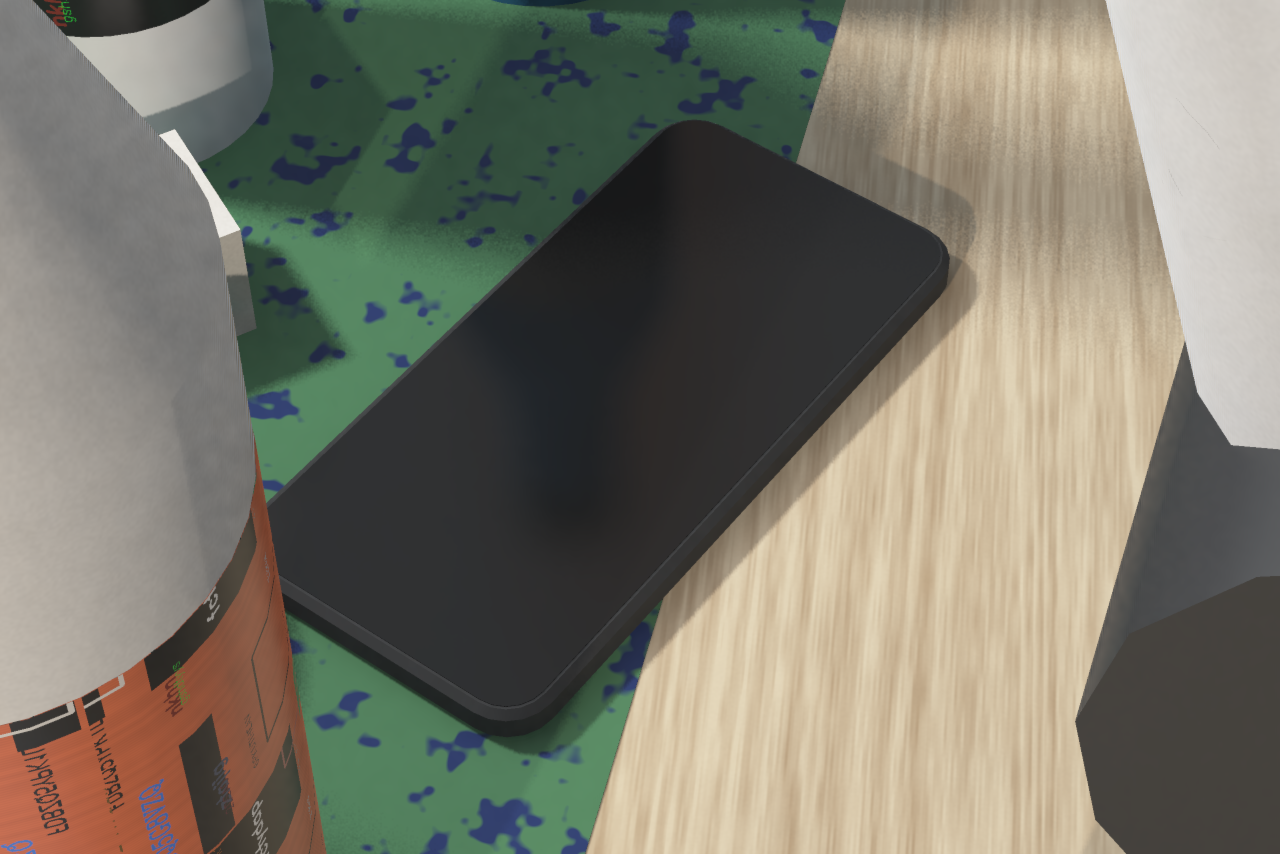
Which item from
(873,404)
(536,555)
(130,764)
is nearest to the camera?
(130,764)

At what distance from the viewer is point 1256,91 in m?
0.248

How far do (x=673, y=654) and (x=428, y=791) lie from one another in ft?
0.173

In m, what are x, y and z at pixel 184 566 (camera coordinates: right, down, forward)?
(-0.054, 0.017, 0.344)

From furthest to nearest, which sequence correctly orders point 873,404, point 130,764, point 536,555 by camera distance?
point 873,404 > point 536,555 > point 130,764

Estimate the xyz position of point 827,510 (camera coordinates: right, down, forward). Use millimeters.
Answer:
(36, 16, 552)

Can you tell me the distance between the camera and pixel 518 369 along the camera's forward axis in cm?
56.5

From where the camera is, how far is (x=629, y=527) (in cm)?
53.9

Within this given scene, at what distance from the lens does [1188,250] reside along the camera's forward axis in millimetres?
275

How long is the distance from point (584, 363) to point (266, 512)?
19.3 cm

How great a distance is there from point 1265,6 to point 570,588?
304 mm

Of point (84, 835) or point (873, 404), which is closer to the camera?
point (84, 835)

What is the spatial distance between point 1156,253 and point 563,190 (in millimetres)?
123

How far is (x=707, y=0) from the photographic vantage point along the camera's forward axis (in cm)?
64.6

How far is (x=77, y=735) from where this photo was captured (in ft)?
1.140

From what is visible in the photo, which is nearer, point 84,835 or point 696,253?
point 84,835

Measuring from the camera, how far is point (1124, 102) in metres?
0.624

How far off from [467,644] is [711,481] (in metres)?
0.058

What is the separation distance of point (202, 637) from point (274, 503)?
0.189 m

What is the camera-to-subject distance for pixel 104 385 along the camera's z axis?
0.317 meters

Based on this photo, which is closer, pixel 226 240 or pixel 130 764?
pixel 130 764

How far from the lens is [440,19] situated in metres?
0.643

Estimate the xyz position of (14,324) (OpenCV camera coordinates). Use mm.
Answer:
(-66, -11, 308)
